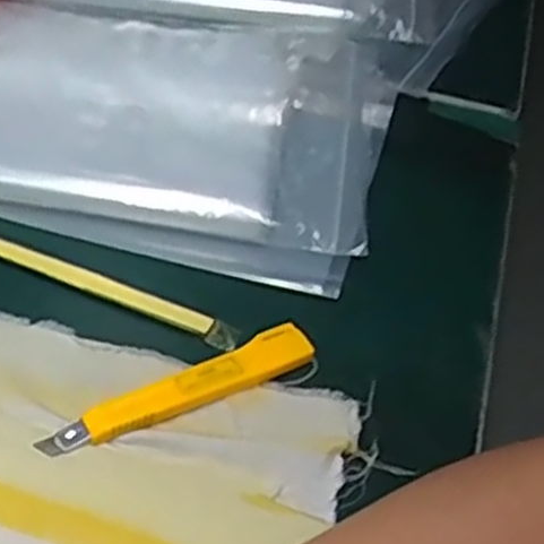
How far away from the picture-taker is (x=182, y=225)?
1.521 ft

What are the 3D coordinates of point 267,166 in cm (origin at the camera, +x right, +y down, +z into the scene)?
(-0.3, -5.5, 48.4)

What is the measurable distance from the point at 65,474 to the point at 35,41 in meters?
0.284

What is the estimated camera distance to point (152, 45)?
545 mm

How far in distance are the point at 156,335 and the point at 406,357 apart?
0.392ft

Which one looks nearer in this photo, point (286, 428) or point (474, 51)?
point (286, 428)

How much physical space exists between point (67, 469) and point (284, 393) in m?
0.105

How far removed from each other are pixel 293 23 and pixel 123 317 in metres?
0.246

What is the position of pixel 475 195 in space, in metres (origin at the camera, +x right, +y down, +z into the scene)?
(0.116, -0.043, 0.534)

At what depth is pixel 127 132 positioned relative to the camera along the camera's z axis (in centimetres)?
50.0

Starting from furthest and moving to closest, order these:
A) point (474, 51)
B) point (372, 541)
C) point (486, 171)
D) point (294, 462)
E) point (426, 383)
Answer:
point (474, 51), point (486, 171), point (426, 383), point (294, 462), point (372, 541)

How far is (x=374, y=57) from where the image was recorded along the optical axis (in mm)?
577

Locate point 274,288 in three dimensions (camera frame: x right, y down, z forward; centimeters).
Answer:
(0.1, 0.9, 45.2)

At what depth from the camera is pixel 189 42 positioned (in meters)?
0.557

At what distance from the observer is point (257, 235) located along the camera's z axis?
1.527ft

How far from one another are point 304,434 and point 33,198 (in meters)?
0.197

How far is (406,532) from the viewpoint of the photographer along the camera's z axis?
31.7cm

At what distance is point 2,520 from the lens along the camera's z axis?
34.4 centimetres

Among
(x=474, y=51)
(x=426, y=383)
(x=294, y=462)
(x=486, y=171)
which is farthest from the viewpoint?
(x=474, y=51)

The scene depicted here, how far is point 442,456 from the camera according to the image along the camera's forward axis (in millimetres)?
396

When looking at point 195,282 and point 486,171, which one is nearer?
point 195,282

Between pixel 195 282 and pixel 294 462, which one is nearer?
pixel 294 462

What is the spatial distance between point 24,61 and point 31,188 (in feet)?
0.301
